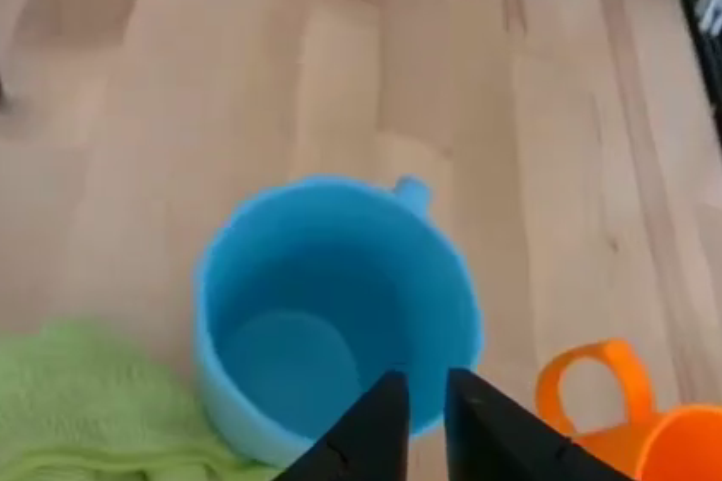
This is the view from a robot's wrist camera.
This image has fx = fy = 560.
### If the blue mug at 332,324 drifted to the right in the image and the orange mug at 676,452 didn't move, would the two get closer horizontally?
Yes

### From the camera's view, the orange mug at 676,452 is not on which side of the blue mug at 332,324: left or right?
Left

